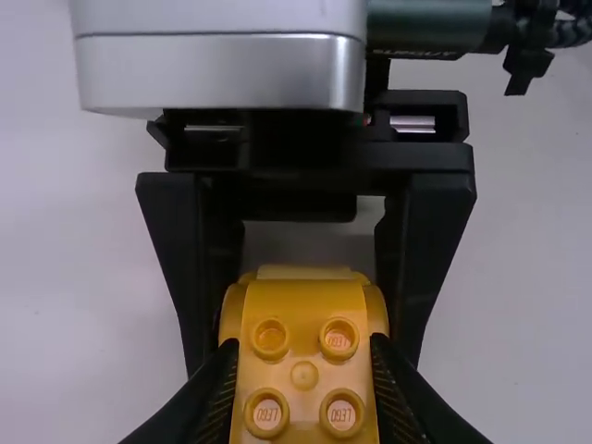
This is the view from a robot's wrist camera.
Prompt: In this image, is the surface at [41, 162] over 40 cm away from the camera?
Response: No

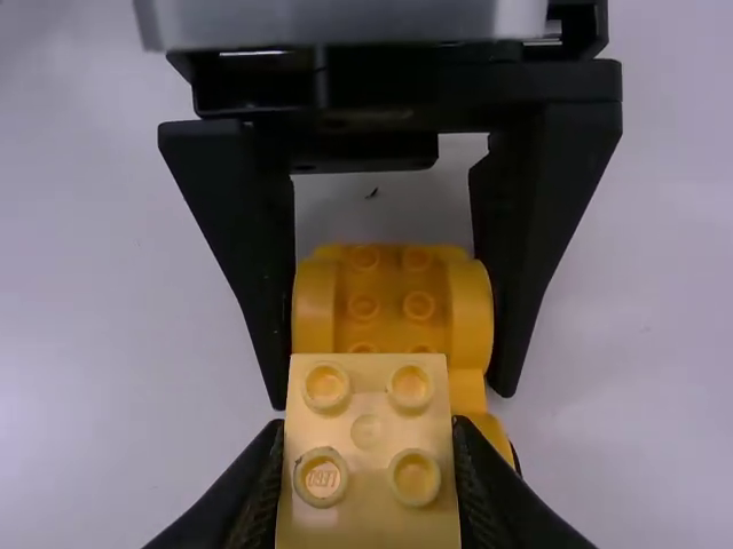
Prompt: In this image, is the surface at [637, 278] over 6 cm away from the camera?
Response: Yes

